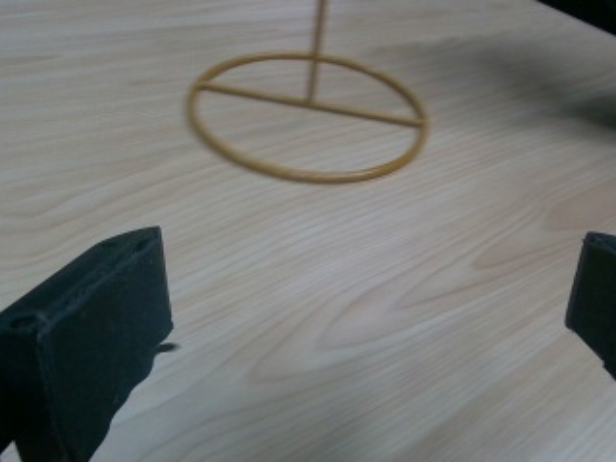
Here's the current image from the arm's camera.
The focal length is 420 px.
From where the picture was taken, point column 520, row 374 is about 6.1 inches away.
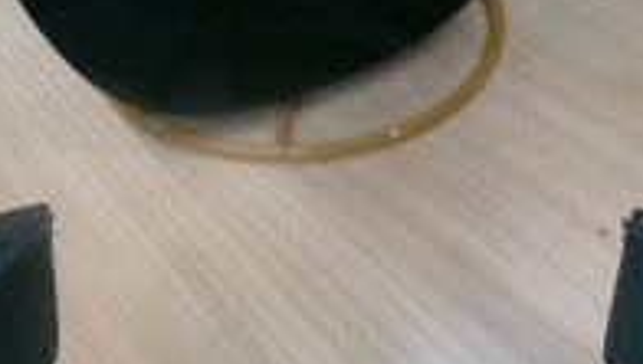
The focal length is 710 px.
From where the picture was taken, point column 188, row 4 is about 8.4 inches away.
